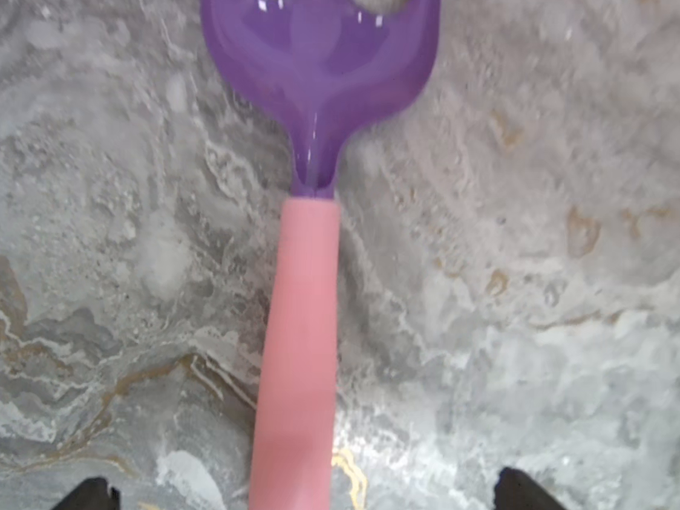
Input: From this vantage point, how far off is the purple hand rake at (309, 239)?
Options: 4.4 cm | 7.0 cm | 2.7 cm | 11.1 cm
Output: 11.1 cm
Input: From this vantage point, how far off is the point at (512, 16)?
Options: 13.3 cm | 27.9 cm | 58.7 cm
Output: 13.3 cm
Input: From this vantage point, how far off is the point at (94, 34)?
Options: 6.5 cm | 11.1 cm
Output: 11.1 cm
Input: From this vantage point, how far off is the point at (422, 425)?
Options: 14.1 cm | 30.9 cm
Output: 14.1 cm
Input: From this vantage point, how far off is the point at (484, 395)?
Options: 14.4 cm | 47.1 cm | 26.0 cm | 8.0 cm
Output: 14.4 cm
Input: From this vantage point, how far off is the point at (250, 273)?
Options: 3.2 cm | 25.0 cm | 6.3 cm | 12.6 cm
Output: 12.6 cm
